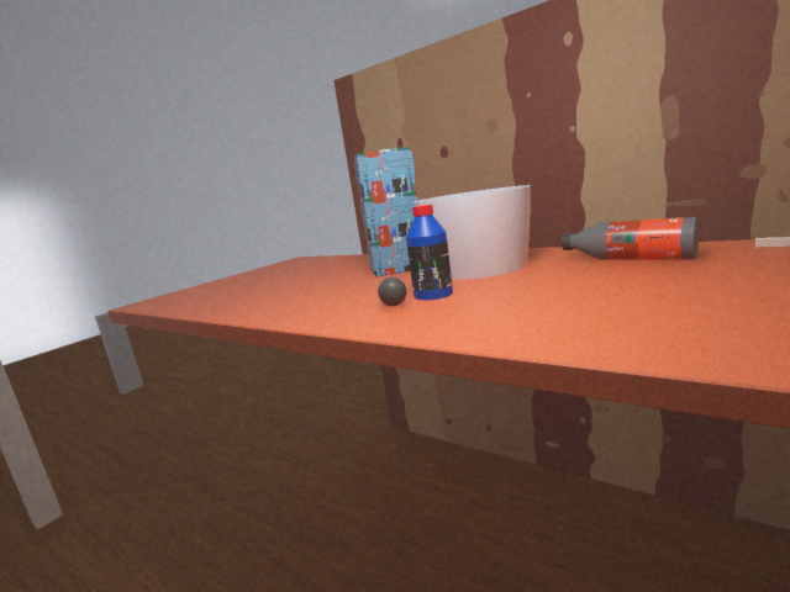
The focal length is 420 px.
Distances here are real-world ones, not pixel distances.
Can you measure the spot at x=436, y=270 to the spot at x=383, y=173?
Approximately 29.0 cm.
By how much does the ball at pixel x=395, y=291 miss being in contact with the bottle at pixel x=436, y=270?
Approximately 1.7 cm.
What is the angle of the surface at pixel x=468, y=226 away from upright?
Approximately 6 deg.
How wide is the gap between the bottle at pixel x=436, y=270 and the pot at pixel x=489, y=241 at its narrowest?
Approximately 5.4 cm.
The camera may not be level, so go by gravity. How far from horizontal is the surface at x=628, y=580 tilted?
Approximately 0 deg.
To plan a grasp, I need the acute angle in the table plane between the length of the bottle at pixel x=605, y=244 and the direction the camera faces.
Approximately 47 deg.
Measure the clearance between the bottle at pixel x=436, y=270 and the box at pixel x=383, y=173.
Approximately 18.4 cm.
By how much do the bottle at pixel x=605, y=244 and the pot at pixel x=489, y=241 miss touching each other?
Approximately 5.5 cm.
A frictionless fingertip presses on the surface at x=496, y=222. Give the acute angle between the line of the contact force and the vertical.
Approximately 84 deg.
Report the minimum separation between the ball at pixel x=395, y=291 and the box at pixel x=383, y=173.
Approximately 21.3 cm.
